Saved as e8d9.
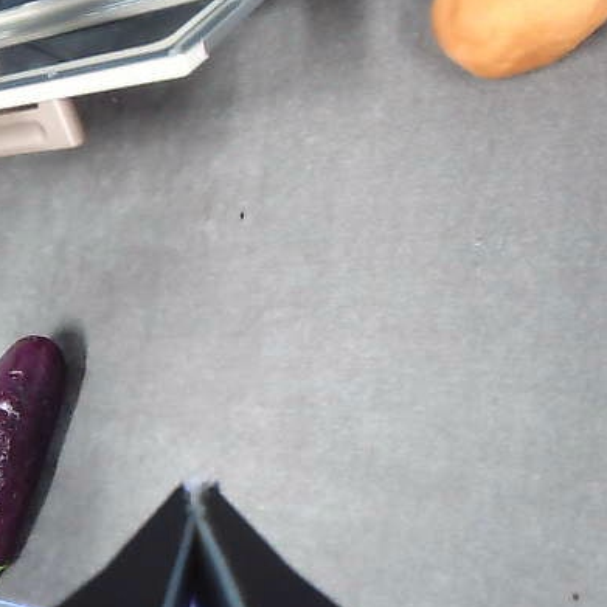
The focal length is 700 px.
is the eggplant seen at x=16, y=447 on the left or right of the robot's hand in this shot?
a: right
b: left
b
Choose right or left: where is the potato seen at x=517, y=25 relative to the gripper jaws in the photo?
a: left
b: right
b
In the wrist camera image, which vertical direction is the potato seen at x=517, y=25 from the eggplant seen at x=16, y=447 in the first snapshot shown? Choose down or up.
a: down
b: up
b
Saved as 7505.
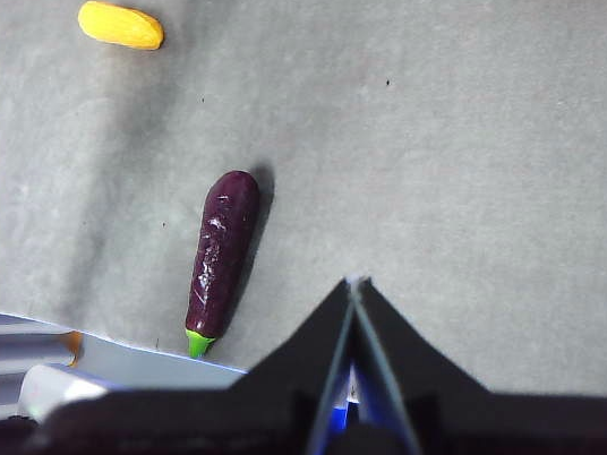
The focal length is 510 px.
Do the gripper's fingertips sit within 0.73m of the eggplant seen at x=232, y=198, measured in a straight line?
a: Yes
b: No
a
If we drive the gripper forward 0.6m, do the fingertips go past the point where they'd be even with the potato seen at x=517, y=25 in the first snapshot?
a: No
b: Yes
b
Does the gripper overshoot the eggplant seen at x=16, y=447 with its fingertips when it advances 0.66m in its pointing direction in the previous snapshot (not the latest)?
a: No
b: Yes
b
